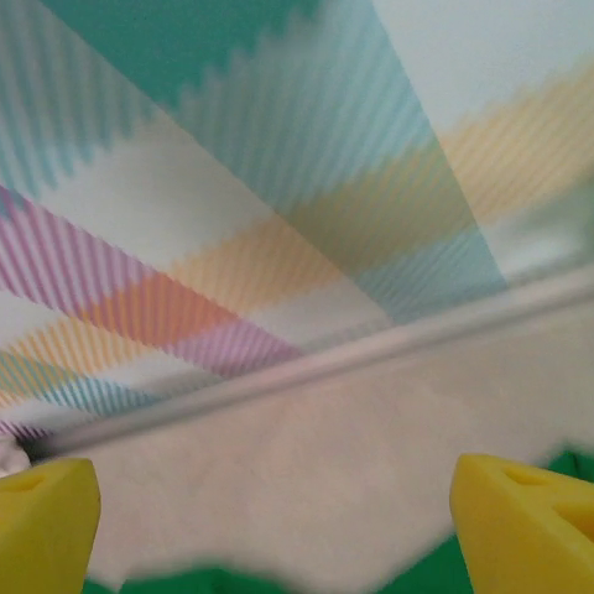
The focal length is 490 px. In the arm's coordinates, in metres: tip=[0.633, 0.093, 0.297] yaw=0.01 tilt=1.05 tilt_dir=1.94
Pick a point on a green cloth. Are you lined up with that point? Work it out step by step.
Green cloth: at (439, 572)
Spot straight below the gripper: (503, 529)
Error right in the picture: about -0.042 m
Error up in the picture: about -0.024 m
Picture right, in the arm's axes = (cos(yaw), sin(yaw)) = (cos(0.01), sin(0.01)) = (1.000, 0.010)
Picture up, in the arm's axes = (-sin(yaw), cos(yaw)) = (-0.010, 1.000)
Move = error right * picture right + error up * picture up = -0.042 * (1.000, 0.010) + (-0.024) * (-0.010, 1.000) = (-0.042, -0.024) m
Goal = tip + move = (0.633, 0.093) + (-0.042, -0.024) = (0.591, 0.069) m
Distance to move = sqrt((-0.042)^2 + (-0.024)^2) = 0.048 m
Lined up (within 0.02 m)? 0.048 >= 0.02, so no
